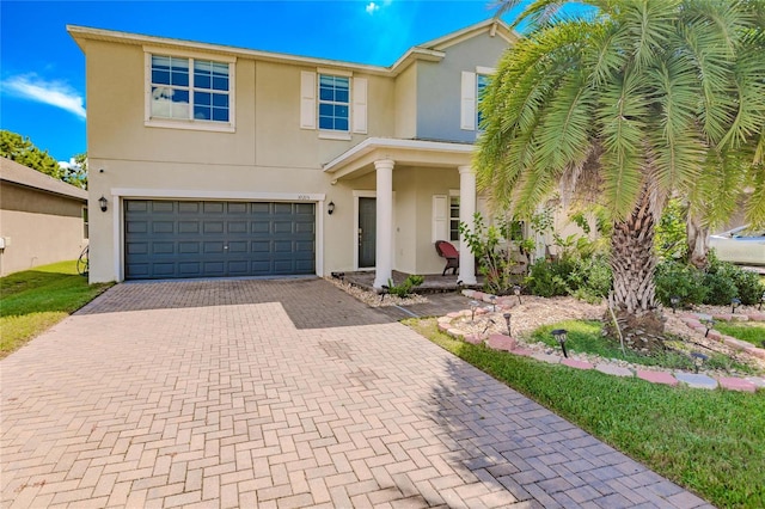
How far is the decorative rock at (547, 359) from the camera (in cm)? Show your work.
Opposite edges: (529, 356), (560, 359)
True size ≈ 38.8 cm
Apparent size = √((560 - 529)² + (359 - 356)²) = 31 px
Focal length ≈ 420 px
Distance from the camera = focal length × true size / apparent size = 420 × 38.8 / 31 = 525.7 cm
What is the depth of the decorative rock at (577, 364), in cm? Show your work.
Opposite edges: (561, 360), (593, 367)
True size ≈ 39.5 cm
Apparent size = √((593 - 561)² + (367 - 360)²) = 33 px
Distance from the camera = focal length × true size / apparent size = 420 × 39.5 / 33 = 502.7 cm
